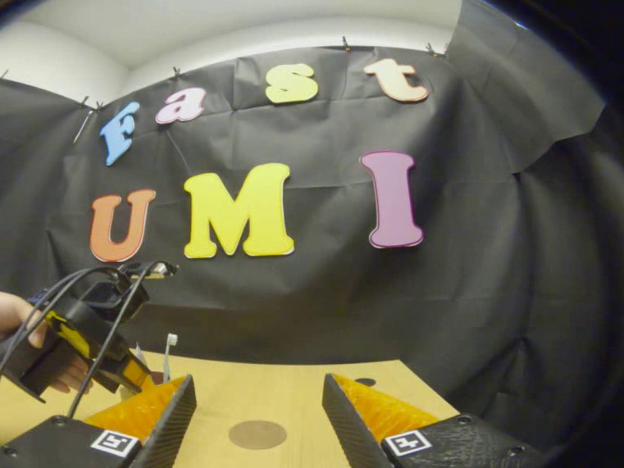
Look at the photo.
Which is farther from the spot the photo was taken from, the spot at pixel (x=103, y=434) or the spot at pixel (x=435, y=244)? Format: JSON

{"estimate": "spot at pixel (x=435, y=244)"}

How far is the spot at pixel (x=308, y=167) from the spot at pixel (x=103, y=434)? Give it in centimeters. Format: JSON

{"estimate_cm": 80.1}

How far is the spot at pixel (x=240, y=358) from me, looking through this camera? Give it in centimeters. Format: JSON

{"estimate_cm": 69.8}

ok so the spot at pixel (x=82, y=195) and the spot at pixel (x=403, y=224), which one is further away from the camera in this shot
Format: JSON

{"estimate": "spot at pixel (x=82, y=195)"}

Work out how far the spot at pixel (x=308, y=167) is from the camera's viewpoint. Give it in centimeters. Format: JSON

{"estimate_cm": 77.9}

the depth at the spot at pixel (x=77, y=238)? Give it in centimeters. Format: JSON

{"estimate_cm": 80.7}

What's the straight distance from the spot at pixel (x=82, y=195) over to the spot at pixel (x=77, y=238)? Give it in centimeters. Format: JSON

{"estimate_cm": 24.8}

